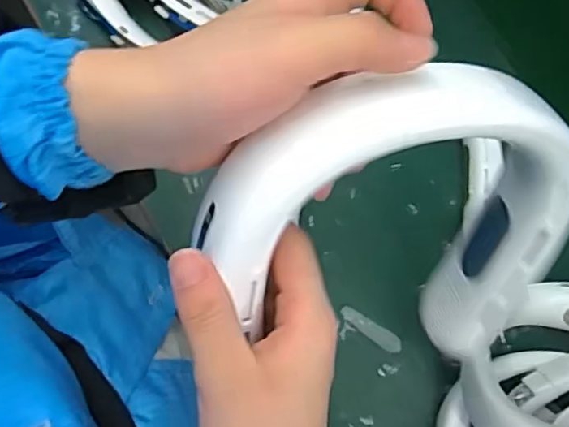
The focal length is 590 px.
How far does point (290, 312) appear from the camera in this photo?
24.7cm

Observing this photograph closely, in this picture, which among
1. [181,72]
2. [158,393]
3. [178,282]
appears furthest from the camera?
[158,393]

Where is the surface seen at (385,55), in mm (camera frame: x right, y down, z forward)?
(35, -56, 207)

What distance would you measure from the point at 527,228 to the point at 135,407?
0.785 feet

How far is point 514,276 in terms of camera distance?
0.32 metres

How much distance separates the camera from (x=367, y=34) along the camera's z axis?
0.20 metres

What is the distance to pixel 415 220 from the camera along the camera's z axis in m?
0.58

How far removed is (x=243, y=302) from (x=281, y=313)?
16 millimetres

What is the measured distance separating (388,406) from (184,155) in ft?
1.29

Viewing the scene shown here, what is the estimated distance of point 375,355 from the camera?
0.55 meters

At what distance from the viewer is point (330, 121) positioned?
219mm

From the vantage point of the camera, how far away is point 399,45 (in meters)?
0.21

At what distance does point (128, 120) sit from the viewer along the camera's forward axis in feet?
0.71

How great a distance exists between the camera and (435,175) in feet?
1.90

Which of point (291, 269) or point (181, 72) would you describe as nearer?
point (181, 72)

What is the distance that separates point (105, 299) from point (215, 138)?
0.21 meters

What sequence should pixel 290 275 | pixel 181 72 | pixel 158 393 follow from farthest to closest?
pixel 158 393, pixel 290 275, pixel 181 72

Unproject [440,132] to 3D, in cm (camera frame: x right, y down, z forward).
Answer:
(5.7, -3.0, 21.5)

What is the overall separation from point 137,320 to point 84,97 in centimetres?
21.4

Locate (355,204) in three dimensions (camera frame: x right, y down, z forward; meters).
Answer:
(0.070, -0.009, 0.578)

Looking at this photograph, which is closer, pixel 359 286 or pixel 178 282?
pixel 178 282

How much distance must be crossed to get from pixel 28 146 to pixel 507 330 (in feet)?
1.51
